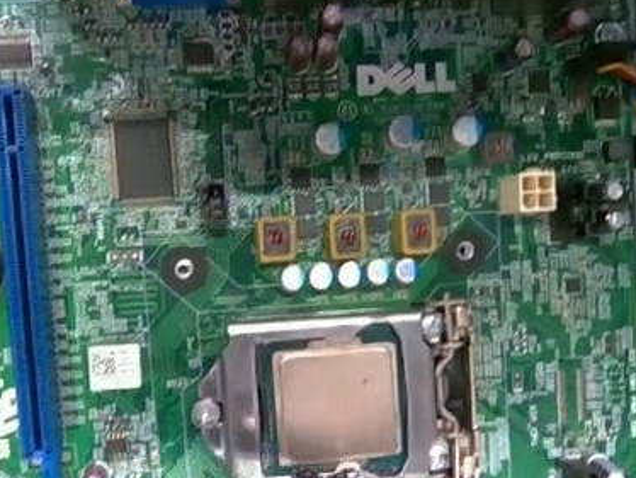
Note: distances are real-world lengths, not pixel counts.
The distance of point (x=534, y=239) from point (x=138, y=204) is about 10.6 cm.
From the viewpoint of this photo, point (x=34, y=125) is 16.9 cm away.
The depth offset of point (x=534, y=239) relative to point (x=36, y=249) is 2.5 cm.
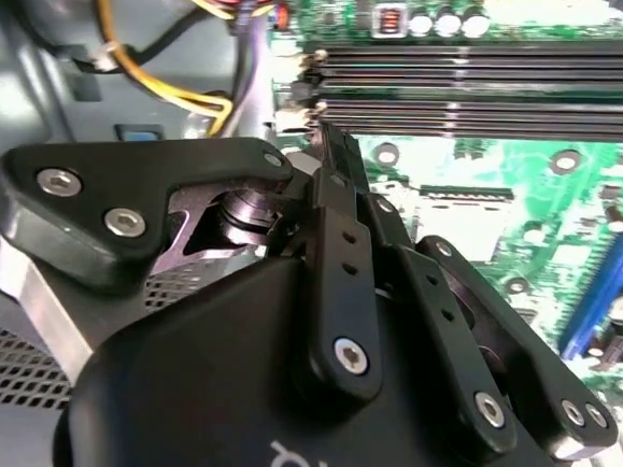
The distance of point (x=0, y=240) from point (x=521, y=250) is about 21.3 cm.
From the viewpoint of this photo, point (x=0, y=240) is 7.1 cm away.
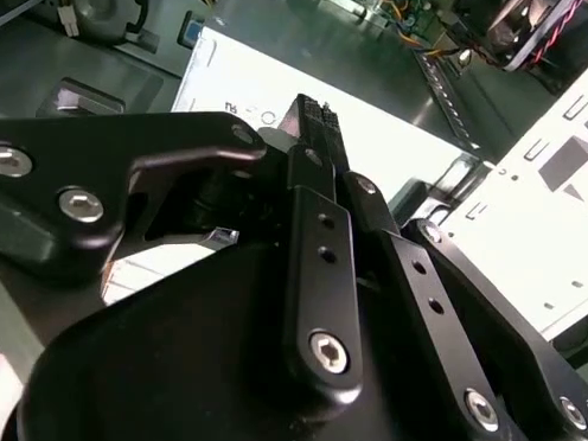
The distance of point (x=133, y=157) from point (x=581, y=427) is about 9.9 cm.
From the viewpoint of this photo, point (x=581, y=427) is 9.0 cm away.
